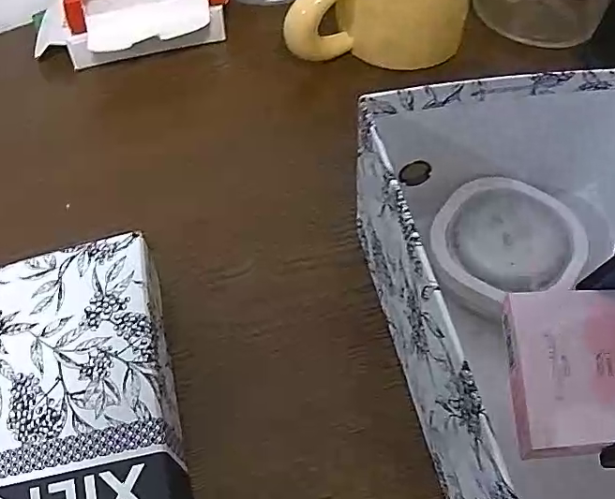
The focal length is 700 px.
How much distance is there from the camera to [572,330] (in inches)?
10.44

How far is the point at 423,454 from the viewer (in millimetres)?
318

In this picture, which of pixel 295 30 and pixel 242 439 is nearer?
pixel 242 439

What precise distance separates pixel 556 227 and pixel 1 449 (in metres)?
0.30

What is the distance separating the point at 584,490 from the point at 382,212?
0.16 metres

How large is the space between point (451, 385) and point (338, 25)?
1.056ft

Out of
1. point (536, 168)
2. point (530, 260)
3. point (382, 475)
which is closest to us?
point (382, 475)

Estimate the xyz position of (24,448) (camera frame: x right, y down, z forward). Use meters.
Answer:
(-0.132, 0.084, 0.292)

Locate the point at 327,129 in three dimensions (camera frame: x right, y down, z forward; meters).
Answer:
(0.012, -0.078, 0.449)

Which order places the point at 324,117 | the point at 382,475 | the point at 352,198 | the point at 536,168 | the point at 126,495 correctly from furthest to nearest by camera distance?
1. the point at 324,117
2. the point at 352,198
3. the point at 536,168
4. the point at 382,475
5. the point at 126,495

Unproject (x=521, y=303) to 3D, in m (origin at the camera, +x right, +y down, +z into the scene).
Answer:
(0.086, 0.021, 0.272)

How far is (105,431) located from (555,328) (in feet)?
0.65

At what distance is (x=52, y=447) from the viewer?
0.956 ft

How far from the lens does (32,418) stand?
301mm

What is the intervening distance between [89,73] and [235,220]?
0.649 ft

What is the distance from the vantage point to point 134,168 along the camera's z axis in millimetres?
440

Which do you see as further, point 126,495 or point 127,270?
point 127,270

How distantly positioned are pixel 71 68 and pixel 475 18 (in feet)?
1.02

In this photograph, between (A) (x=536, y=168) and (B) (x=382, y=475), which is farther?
(A) (x=536, y=168)

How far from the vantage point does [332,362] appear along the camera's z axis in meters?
0.35

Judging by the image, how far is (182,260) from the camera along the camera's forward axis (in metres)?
0.39

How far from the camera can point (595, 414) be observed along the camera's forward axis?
9.72 inches

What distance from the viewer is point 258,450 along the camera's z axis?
32.5 cm
